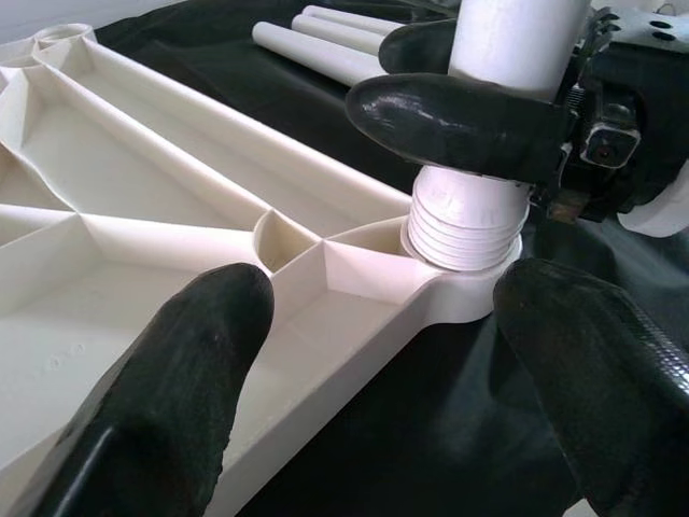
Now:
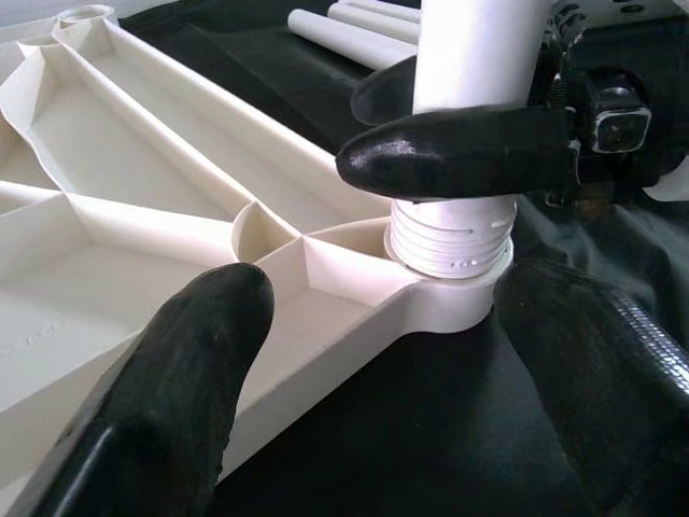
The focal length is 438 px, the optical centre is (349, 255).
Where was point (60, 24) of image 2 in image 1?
[39, 44]
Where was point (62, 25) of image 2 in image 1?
[41, 45]
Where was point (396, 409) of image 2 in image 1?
[408, 404]
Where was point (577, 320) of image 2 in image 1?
on the gripper
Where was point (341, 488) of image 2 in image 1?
[363, 481]
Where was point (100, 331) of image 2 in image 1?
[117, 346]
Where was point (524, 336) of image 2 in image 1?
on the gripper
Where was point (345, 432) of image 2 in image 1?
[361, 428]
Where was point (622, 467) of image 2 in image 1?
on the gripper
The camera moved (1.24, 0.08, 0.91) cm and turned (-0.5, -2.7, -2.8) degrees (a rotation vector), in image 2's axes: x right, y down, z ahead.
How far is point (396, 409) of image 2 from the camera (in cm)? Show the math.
Same point in image 1: (408, 404)
Lens distortion: small
With the camera's turn undone = (408, 404) rotated by (0.5, 2.7, 2.8) degrees = (422, 404)
Disparity in x = 422 − 396 = 26 px
Pixels from centre = 422 − 349 = 73 px
Depth = (focal length × move right − pixels from centre × move ahead) ÷ disparity = (438 × 1.24 − 73 × 0.91) ÷ 26 = (543.12 − 66.43) ÷ 26 = 476.69 ÷ 26 = 18.3 cm
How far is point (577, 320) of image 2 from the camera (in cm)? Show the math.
Same point in image 1: it moves with the camera, so can't triangulate
Depth ≈ 7.2 cm
